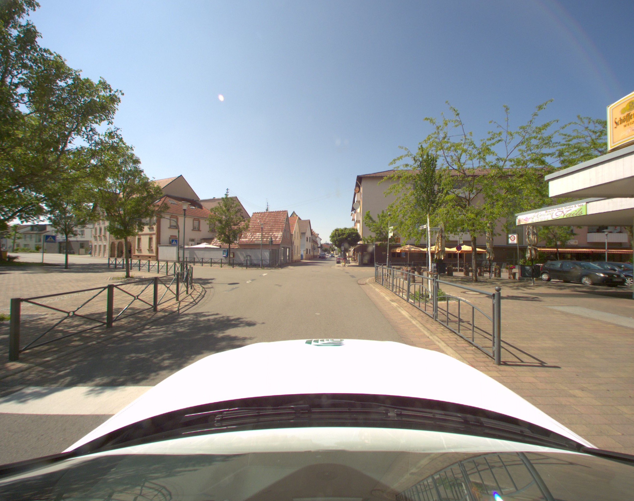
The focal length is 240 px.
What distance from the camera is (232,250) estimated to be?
2835 centimetres

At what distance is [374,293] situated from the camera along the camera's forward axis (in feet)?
31.3

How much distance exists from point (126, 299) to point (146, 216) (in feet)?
29.1

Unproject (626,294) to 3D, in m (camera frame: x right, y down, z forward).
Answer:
(10.74, 1.58, 8.36)

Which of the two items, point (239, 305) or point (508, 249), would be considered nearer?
point (239, 305)

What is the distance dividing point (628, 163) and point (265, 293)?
9929 millimetres

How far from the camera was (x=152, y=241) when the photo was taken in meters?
34.8

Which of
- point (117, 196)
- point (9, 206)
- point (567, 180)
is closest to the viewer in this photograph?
point (567, 180)

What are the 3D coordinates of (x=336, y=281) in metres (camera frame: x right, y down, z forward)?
(0.91, 1.84, 13.76)

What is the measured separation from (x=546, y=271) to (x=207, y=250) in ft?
107

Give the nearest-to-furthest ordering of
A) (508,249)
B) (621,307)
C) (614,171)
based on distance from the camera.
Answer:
(614,171) → (621,307) → (508,249)

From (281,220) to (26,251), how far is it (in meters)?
92.1

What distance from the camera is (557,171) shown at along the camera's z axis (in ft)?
16.1

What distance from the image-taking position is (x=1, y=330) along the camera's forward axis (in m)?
4.86

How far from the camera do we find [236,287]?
462 inches

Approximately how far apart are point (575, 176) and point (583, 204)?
165 inches

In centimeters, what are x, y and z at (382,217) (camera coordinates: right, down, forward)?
(683, -352, 2651)

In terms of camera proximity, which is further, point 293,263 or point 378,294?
point 293,263

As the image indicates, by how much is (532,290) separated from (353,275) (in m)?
9.72

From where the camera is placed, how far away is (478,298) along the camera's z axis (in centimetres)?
749

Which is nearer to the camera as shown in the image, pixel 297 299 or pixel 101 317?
pixel 101 317

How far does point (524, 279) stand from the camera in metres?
13.7

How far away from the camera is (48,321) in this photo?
18.1 feet
